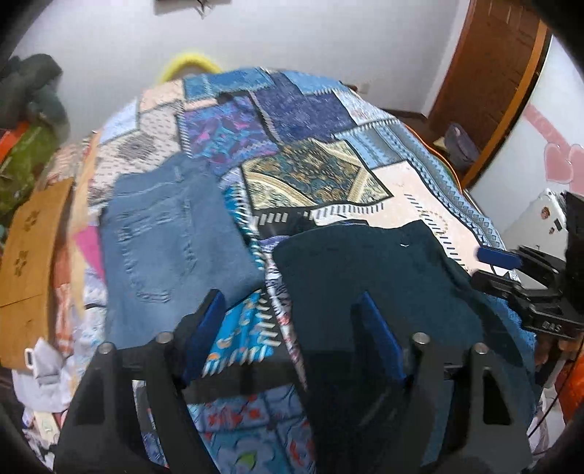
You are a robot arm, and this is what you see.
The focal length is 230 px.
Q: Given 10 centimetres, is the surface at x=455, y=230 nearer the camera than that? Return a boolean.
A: False
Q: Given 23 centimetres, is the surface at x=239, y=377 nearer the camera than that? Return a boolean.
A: True
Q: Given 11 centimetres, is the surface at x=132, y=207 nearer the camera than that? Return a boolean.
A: False
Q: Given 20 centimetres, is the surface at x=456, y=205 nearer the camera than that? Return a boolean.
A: False
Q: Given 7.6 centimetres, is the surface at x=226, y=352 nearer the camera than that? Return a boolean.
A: False
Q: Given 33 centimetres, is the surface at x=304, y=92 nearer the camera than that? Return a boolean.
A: False
